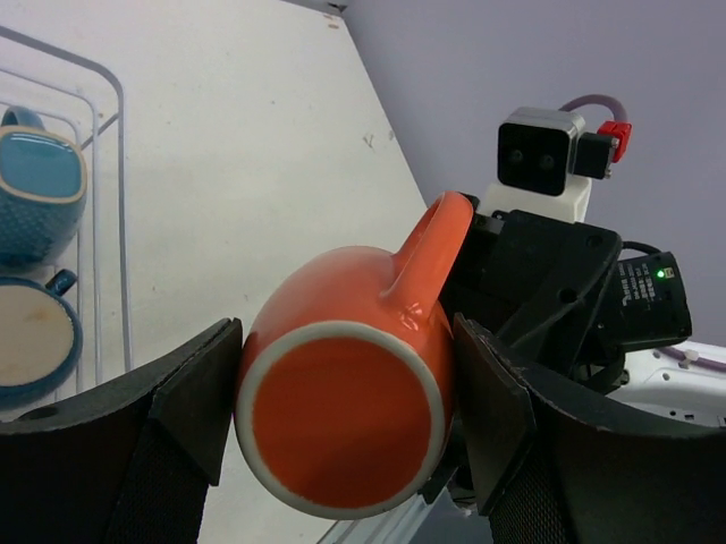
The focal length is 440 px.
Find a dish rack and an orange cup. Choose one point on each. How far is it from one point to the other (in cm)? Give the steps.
Dish rack: at (76, 95), depth: about 41.3 cm
Orange cup: at (346, 380), depth: about 11.8 cm
Difference across the image: about 33.6 cm
Depth difference = 41.3 - 11.8 = 29.5 cm
Total distance = sqrt(difference across the image^2 + depth difference^2) = sqrt(33.6^2 + 29.5^2) = 44.7 cm
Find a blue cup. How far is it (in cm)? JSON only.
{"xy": [43, 181], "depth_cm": 26.5}
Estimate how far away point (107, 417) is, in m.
0.071
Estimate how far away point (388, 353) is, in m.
0.115
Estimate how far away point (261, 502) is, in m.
0.429
